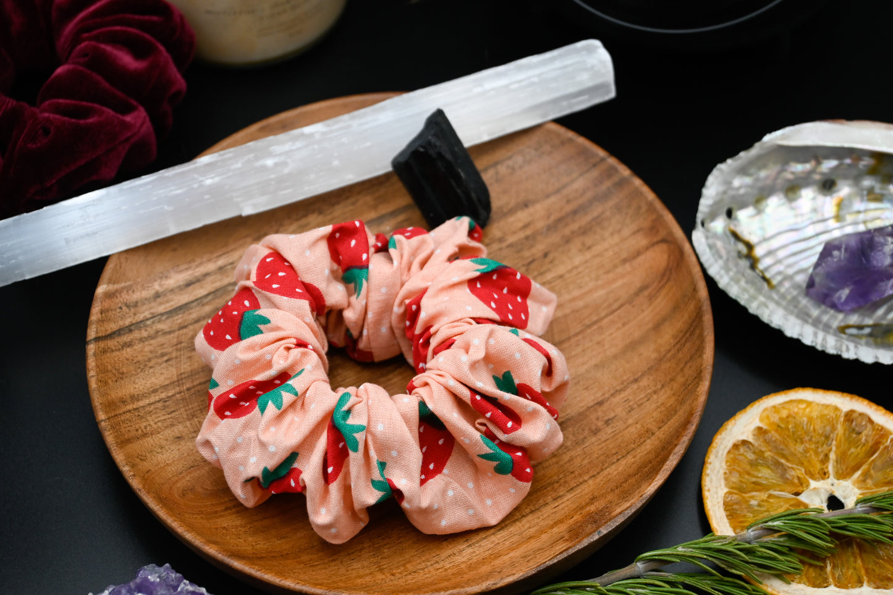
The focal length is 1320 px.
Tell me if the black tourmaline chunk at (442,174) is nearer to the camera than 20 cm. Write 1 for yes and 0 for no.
0
